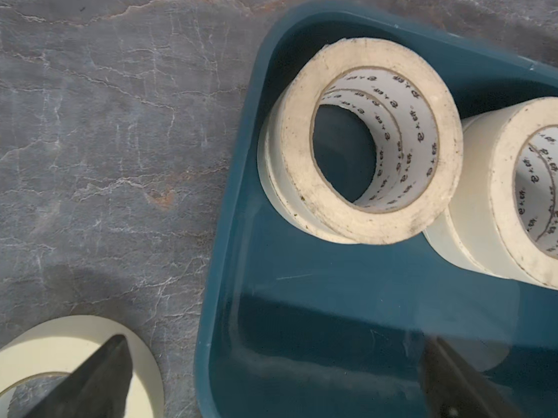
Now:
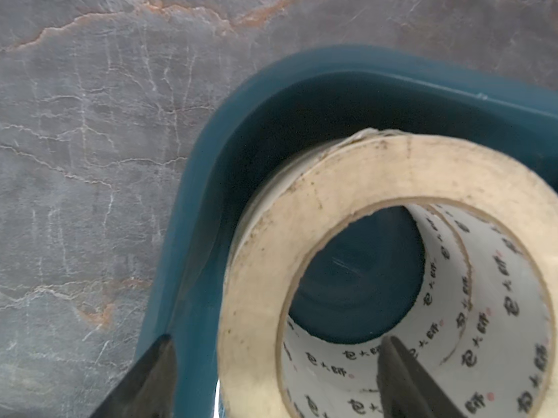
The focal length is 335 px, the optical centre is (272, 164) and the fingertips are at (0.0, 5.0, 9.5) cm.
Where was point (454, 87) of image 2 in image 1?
[383, 21]
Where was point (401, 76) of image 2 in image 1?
[359, 15]
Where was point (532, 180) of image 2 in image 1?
[421, 60]
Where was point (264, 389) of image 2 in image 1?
[304, 158]
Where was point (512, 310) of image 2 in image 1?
[421, 138]
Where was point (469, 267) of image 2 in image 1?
[399, 133]
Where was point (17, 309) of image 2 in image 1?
[102, 196]
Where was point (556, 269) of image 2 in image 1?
[436, 103]
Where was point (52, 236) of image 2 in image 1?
[130, 143]
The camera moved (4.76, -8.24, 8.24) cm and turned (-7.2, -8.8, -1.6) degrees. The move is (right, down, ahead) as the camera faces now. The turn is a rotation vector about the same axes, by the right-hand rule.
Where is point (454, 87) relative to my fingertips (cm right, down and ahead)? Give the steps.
Same point in image 1: (383, 21)
Lens distortion: small, but non-square pixels can throw off triangulation
Depth ≈ 9.8 cm
Right of the camera ≈ 5.4 cm
Down from the camera ≈ -2.1 cm
From the fingertips = (right, down, depth) − fingertips = (5.4, -2.1, 9.8) − (0.0, 5.0, 9.5) = (5.4, -7.1, 0.3) cm
Is that point where the fingertips would close? no
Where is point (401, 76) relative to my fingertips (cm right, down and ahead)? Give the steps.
Same point in image 1: (359, 15)
Lens distortion: small, but non-square pixels can throw off triangulation
Depth ≈ 9.8 cm
Right of the camera ≈ 3.8 cm
Down from the camera ≈ -2.4 cm
From the fingertips = (right, down, depth) − fingertips = (3.8, -2.4, 9.8) − (0.0, 5.0, 9.5) = (3.8, -7.4, 0.3) cm
Is that point where the fingertips would close? no
